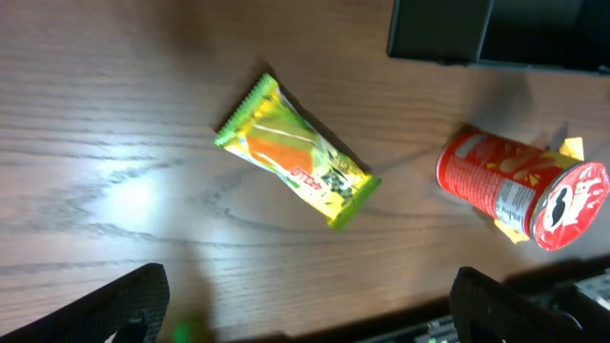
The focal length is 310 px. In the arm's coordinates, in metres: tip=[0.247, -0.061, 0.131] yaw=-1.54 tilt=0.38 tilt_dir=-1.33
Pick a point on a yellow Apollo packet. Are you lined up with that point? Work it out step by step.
Yellow Apollo packet: at (268, 134)
Going straight down, the gripper lands at: (235, 154)
Offset right in the picture ≈ 0.021 m
Offset up in the picture ≈ 0.013 m
Picture right, in the arm's axes = (cos(yaw), sin(yaw)) = (cos(-1.54), sin(-1.54)) = (0.031, -1.000)
Picture up, in the arm's axes = (-sin(yaw), cos(yaw)) = (1.000, 0.031)
Move = offset right · picture right + offset up · picture up = 0.021 · (0.031, -1.000) + 0.013 · (1.000, 0.031) = (0.014, -0.021) m
New position = tip + move = (0.247, -0.061) + (0.014, -0.021) = (0.261, -0.082) m
Length of the move = √(0.014² + (-0.021)²) = 0.025 m
Lined up (within 0.02 m)? 0.025 ≥ 0.02, so no
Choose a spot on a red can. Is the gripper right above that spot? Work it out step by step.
Red can: at (538, 190)
Going straight down, the gripper lands at: (235, 154)
Offset right in the picture ≈ 0.190 m
Offset up in the picture ≈ -0.022 m
Picture right, in the arm's axes = (cos(yaw), sin(yaw)) = (cos(-1.54), sin(-1.54)) = (0.031, -1.000)
Picture up, in the arm's axes = (-sin(yaw), cos(yaw)) = (1.000, 0.031)
Move = offset right · picture right + offset up · picture up = 0.190 · (0.031, -1.000) + (-0.022) · (1.000, 0.031) = (-0.016, -0.191) m
New position = tip + move = (0.247, -0.061) + (-0.016, -0.191) = (0.231, -0.252) m
Length of the move = √((-0.016)² + (-0.191)²) = 0.192 m
Lined up (within 0.02 m)? 0.192 ≥ 0.02, so no
